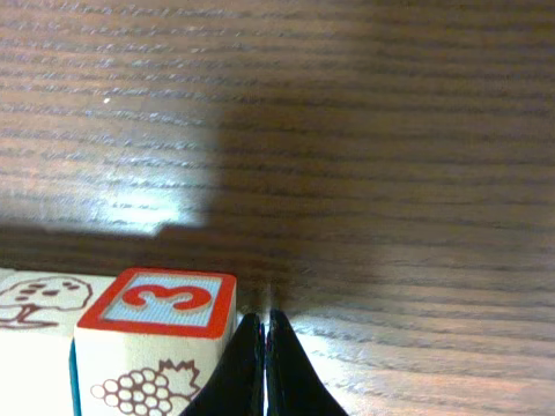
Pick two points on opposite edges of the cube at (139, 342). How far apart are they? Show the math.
Real span ~ 3.0 cm
Endpoints: (75, 342), (226, 342)
Span in the image = 226 - 75 = 151 px
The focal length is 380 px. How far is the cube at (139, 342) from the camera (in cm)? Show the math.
Distance = focal length * real span / span in the image = 380 * 3.0 / 151 = 7.5 cm
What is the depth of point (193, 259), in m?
0.10
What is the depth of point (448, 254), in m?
0.10
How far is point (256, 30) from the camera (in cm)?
8.5
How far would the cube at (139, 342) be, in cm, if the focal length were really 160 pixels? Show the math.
Distance = focal length * real span / span in the image = 160 * 3.0 / 151 = 3.2 cm
